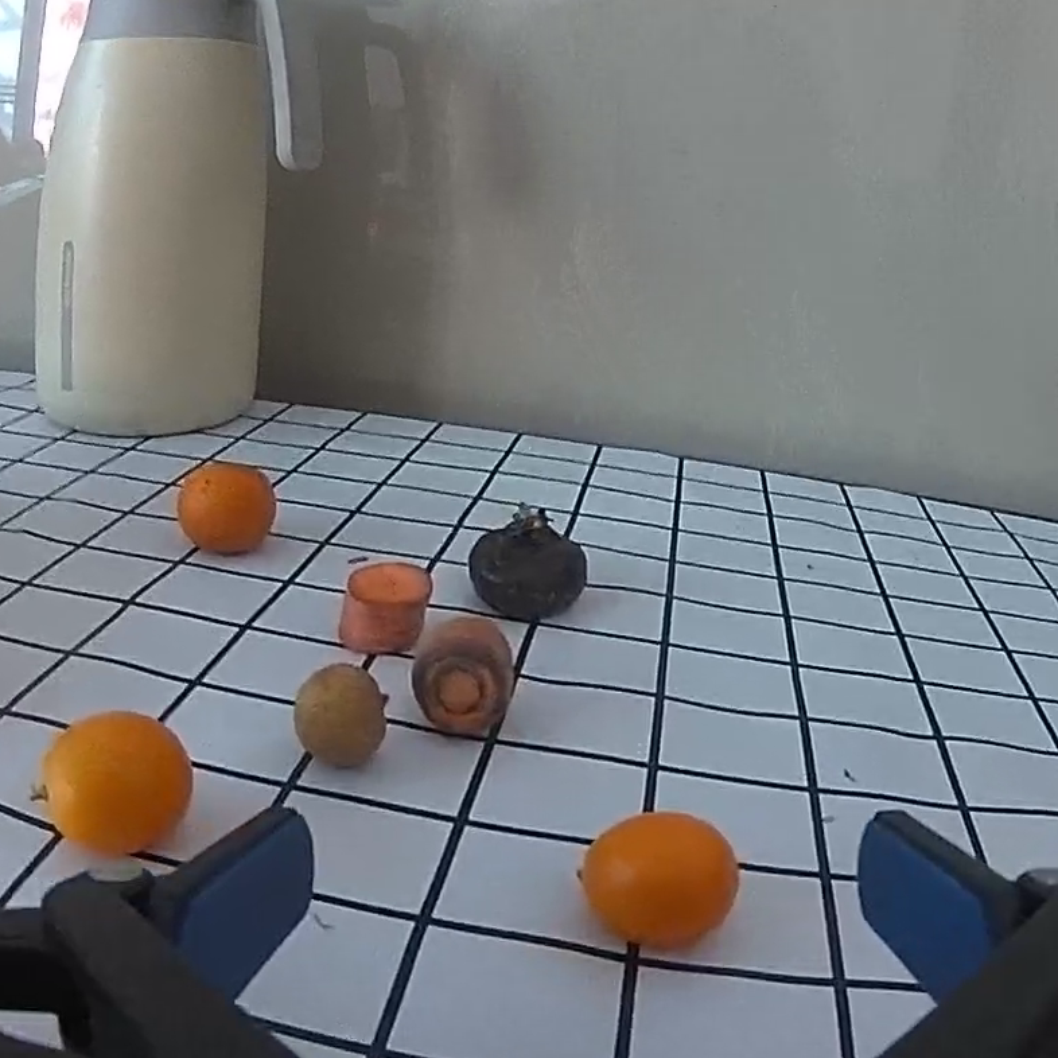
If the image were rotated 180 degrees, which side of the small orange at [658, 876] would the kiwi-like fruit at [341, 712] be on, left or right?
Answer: right
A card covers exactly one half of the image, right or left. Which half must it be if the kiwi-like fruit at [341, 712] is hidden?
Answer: left
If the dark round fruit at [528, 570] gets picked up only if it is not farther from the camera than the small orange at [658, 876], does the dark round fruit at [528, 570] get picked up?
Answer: no
